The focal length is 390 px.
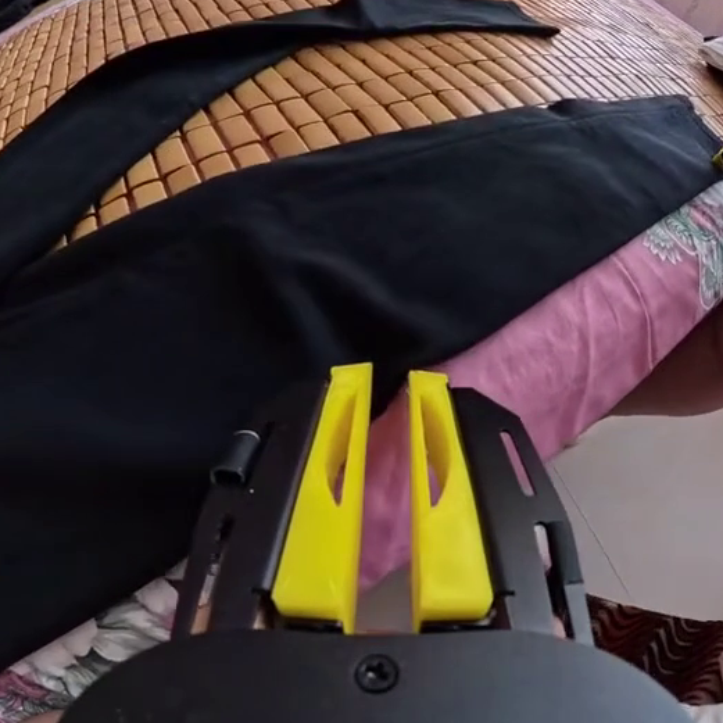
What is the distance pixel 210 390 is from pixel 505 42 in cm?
52.4

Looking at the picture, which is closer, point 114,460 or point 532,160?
point 114,460

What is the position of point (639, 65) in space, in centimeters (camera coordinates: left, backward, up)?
(-42.8, -40.9, 47.4)

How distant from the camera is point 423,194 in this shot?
0.253 m

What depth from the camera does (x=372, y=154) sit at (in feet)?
0.878

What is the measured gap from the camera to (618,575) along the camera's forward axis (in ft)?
2.333

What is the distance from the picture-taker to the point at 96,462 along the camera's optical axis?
0.564 ft

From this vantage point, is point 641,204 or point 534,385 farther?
point 641,204

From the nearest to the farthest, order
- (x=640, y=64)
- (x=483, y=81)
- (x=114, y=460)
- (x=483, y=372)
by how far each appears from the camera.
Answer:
(x=114, y=460) < (x=483, y=372) < (x=483, y=81) < (x=640, y=64)

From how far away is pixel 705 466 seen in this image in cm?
81.2

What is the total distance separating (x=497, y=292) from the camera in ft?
0.762

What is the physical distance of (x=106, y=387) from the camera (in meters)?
0.191

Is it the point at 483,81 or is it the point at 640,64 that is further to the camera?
the point at 640,64

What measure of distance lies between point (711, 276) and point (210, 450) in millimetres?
459

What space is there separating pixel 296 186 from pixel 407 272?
0.095m

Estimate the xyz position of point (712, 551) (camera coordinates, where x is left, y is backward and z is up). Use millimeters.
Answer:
(-971, -727, -534)

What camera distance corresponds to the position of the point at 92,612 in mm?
159

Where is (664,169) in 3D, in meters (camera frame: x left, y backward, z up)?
(-0.307, -0.297, 0.200)

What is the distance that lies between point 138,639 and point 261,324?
197 mm

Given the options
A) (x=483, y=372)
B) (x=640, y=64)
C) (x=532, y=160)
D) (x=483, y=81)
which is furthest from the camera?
(x=640, y=64)

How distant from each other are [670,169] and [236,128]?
1.405ft

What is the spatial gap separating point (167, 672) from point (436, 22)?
576 millimetres

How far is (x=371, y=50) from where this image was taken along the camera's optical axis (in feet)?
1.145
